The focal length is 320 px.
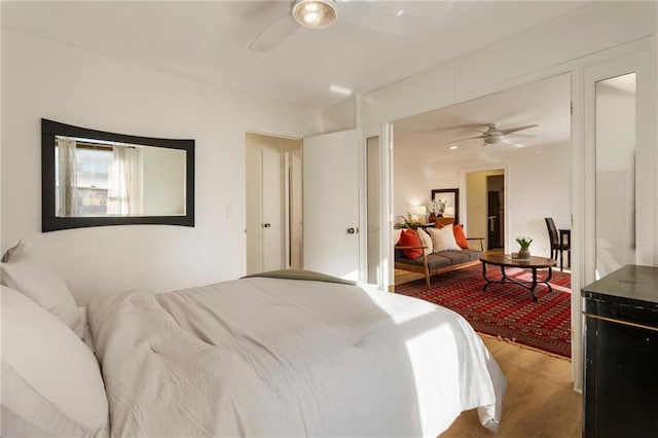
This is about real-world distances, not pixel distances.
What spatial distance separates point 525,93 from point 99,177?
13.8 feet

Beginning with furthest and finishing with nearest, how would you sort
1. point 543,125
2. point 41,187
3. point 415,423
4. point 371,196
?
point 543,125, point 371,196, point 41,187, point 415,423

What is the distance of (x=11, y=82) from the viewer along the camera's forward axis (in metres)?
2.26

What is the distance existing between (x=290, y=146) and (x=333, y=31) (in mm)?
2855

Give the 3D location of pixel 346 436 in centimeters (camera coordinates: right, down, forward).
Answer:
(6, 68, 102)

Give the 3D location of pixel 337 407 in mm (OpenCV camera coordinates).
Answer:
(28, 595, 1025)

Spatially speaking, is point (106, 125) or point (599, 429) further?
point (106, 125)

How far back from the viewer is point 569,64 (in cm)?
214

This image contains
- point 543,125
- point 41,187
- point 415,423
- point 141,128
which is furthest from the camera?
point 543,125

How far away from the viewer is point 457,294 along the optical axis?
13.8 ft

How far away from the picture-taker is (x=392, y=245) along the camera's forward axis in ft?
11.5

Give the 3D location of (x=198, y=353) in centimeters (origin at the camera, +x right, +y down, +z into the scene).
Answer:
(-42, 43, 105)

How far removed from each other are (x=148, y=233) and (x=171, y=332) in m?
1.97

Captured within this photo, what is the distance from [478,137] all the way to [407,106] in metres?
2.41

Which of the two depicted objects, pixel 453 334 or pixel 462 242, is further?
pixel 462 242

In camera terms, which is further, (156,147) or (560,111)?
(560,111)

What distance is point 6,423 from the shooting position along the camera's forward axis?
26.5 inches

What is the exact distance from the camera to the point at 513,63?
2414mm

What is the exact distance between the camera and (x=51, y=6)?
6.68 ft

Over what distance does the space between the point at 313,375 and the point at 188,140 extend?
2737mm

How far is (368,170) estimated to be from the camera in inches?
143

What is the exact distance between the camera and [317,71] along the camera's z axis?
9.87 ft

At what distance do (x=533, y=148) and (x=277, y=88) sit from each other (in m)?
5.50
